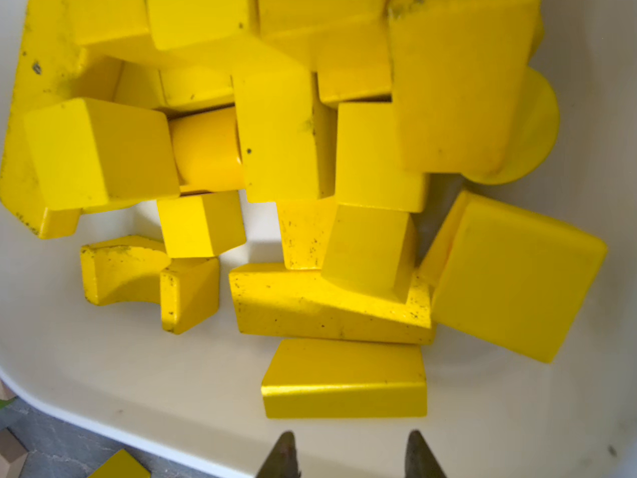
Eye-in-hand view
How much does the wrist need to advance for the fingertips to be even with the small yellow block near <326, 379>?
~0.031 meters

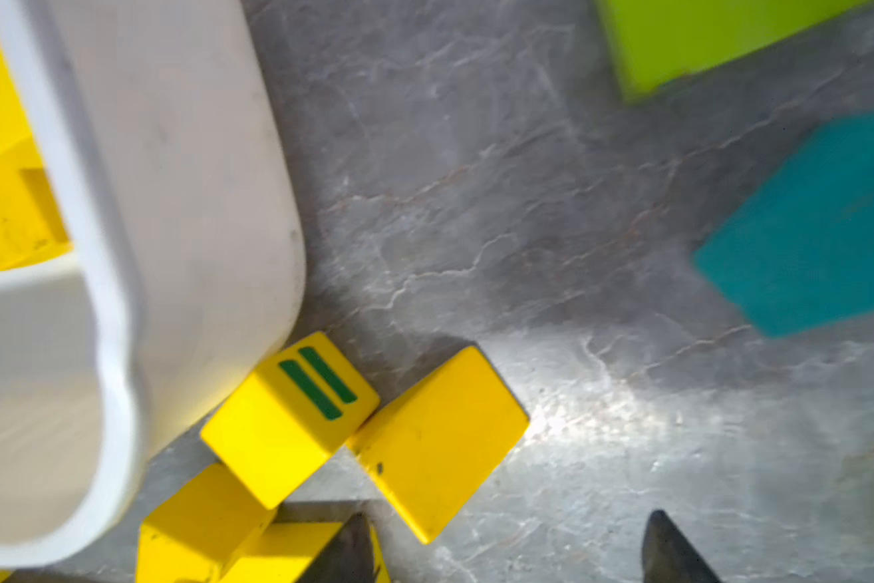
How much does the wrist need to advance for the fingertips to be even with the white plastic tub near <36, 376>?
~0.071 meters

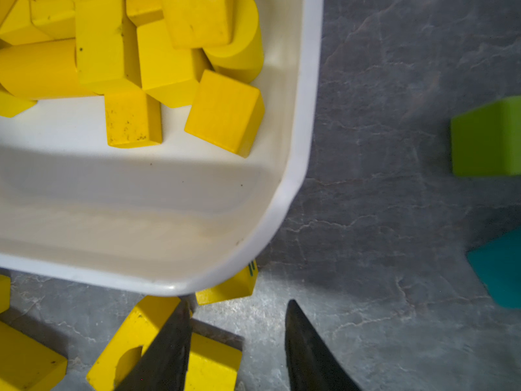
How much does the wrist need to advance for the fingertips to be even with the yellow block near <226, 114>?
~0.043 meters

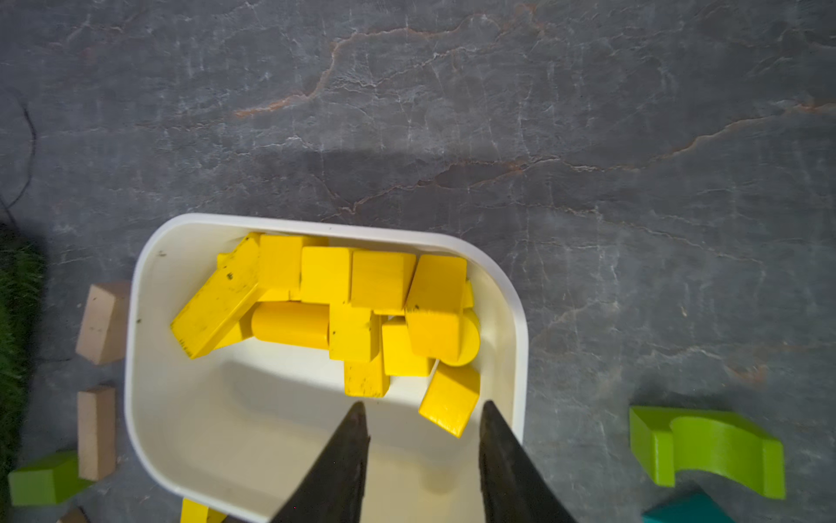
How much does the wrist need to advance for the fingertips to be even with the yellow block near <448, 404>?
~0.059 meters

